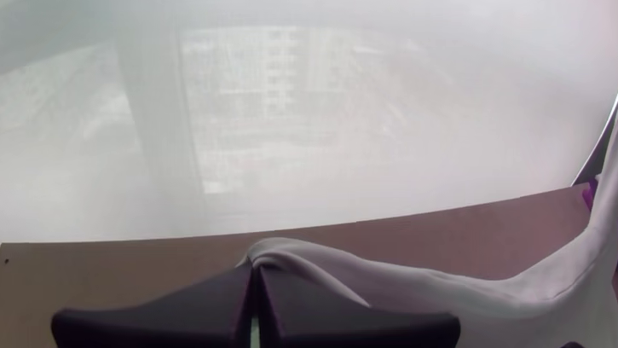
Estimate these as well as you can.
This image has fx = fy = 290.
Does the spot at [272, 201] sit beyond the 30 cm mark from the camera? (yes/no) yes
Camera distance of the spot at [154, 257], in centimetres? approx. 23.1 cm
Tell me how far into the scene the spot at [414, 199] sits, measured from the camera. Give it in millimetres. approx. 607 mm
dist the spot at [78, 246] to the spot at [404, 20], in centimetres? approx. 51.6 cm
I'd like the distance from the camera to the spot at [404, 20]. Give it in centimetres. approx. 39.1 cm
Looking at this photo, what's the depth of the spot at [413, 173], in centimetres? approx. 56.0 cm
